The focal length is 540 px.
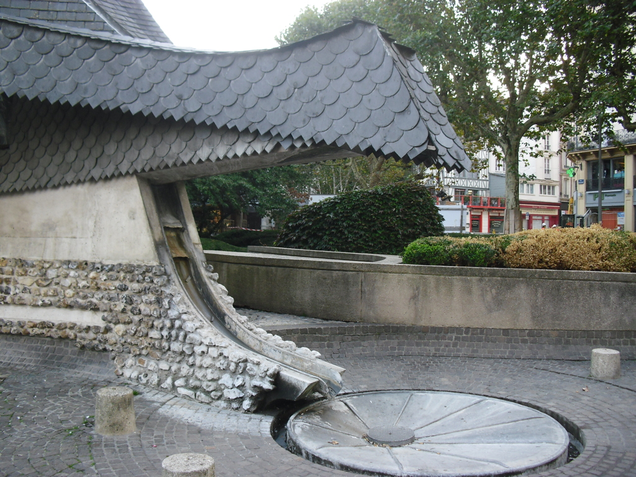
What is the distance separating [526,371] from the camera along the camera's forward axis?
25.1ft

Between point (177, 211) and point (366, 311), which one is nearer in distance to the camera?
point (177, 211)

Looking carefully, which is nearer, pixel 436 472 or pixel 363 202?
pixel 436 472

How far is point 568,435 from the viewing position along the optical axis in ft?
17.8

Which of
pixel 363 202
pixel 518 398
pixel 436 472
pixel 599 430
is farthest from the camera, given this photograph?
pixel 363 202

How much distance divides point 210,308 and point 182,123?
2.34 m

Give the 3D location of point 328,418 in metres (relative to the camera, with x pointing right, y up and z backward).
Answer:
(0.11, -1.91, -5.73)

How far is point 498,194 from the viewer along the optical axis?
6431 cm

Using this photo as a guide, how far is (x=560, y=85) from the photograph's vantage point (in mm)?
18688

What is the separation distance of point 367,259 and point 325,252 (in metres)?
1.24

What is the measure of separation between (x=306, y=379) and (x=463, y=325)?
12.8ft

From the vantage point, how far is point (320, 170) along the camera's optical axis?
34969mm

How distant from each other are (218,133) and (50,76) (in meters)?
2.18

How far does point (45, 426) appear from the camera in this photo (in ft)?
16.8

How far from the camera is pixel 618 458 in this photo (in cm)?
471

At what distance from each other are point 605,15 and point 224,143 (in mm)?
14519

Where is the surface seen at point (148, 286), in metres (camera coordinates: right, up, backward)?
(-2.10, -0.60, -6.69)

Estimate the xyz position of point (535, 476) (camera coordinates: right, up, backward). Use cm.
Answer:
(174, -190, -432)

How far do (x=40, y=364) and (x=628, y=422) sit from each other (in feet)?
23.2

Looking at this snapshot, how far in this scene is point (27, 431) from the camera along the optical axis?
4.96 metres

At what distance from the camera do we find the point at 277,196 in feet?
86.4

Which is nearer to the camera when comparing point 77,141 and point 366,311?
point 77,141

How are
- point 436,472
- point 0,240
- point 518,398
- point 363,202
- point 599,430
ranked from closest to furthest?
point 436,472 < point 599,430 < point 518,398 < point 0,240 < point 363,202
